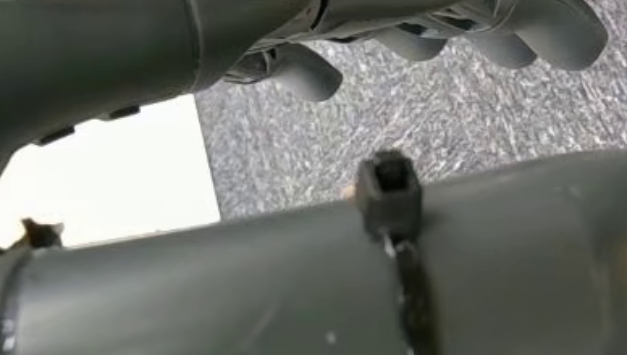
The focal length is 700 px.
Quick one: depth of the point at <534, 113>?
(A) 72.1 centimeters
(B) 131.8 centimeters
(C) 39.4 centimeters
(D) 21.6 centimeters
(A) 72.1 centimeters
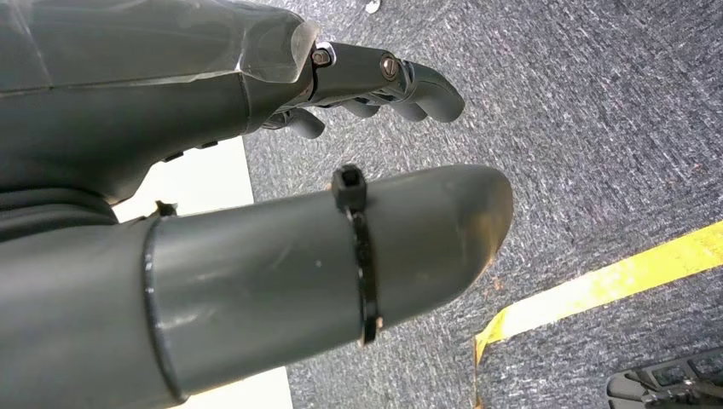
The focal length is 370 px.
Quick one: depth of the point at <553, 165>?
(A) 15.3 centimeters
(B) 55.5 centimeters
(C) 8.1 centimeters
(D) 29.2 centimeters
(B) 55.5 centimeters
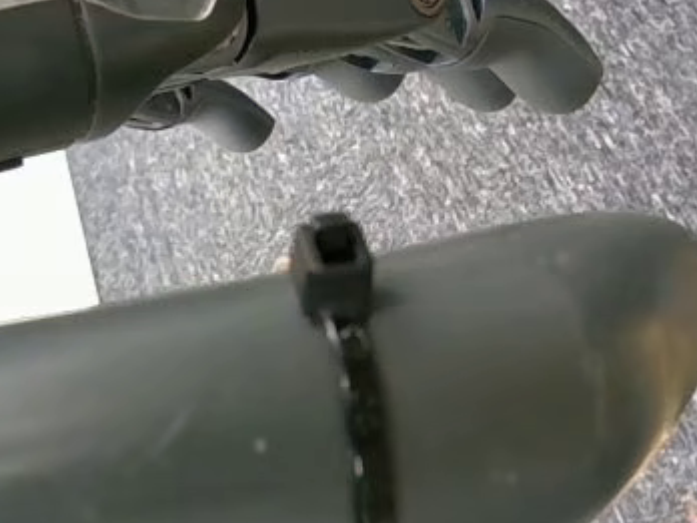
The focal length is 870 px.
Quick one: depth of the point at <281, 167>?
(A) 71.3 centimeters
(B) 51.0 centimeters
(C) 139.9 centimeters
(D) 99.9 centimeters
(D) 99.9 centimeters
